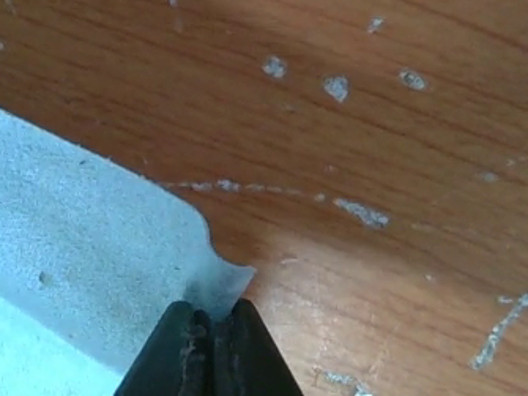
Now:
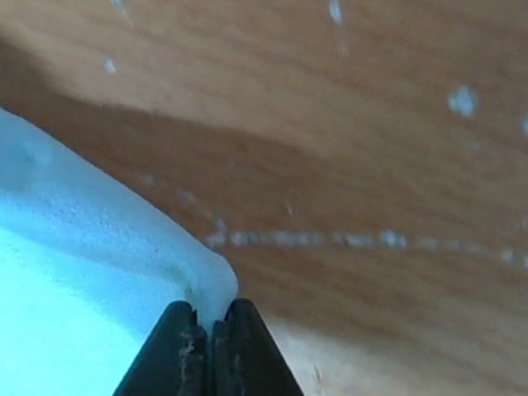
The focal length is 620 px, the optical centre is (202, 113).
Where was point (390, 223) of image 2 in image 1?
[225, 171]
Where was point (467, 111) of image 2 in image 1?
[279, 75]
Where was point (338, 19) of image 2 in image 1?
[173, 2]
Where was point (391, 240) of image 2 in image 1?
[227, 186]
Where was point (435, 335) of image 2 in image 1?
[267, 266]
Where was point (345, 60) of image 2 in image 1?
[181, 36]
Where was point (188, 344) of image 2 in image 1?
on the gripper
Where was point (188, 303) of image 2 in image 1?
on the gripper
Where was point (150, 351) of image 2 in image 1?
on the gripper
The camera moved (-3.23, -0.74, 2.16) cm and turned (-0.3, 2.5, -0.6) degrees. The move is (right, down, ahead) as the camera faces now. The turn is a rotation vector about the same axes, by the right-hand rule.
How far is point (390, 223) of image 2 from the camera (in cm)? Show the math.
Match in image 1: (225, 171)
Lens distortion: small
With the camera's turn undone = (225, 171) rotated by (0.3, -2.5, 0.6) degrees = (197, 168)
Parallax in x = 197 − 390 = -193 px
Pixels from centre = 197 − 202 = -5 px
Depth = (focal length × move right − pixels from centre × move ahead) ÷ parallax = (620 × (-3.23) − (-5) × 2.16) ÷ (-193) = (-2002.6 − (-10.8)) ÷ (-193) = -1991.8 ÷ (-193) = 10.3 cm
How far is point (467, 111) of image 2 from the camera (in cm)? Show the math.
Match in image 1: (279, 75)
Lens distortion: small
With the camera's turn undone = (279, 75) rotated by (0.3, -2.5, 0.6) degrees = (252, 73)
Parallax in x = 252 − 467 = -215 px
Pixels from centre = 252 − 202 = 50 px
Depth = (focal length × move right − pixels from centre × move ahead) ÷ parallax = (620 × (-3.23) − 50 × 2.16) ÷ (-215) = (-2002.6 − 108) ÷ (-215) = -2110.6 ÷ (-215) = 9.8 cm
